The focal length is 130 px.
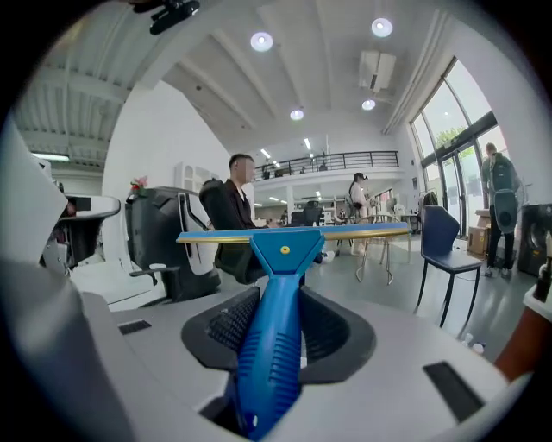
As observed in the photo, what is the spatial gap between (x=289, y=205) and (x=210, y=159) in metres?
4.38

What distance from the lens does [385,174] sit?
4643mm

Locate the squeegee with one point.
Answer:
[284,260]

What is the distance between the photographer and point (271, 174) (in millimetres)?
6904

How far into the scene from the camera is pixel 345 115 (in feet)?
15.33

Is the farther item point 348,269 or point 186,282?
point 348,269

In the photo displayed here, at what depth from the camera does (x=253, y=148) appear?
6.51 metres

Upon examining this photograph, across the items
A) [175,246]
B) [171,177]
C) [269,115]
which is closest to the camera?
[175,246]

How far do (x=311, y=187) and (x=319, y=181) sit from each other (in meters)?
0.62

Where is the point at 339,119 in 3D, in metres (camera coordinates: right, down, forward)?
(2.842, -4.809, 4.846)

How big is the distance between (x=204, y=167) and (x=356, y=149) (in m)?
6.23

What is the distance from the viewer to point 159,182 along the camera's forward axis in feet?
5.66

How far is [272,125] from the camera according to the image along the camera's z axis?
5704 millimetres

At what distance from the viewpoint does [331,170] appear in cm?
555.2

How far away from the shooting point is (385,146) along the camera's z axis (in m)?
4.53

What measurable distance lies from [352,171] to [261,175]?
469.2 cm

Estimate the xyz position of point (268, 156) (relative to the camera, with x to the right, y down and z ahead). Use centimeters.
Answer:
(-54.2, -364.1, 676.8)

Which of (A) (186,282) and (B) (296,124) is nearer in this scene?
(A) (186,282)
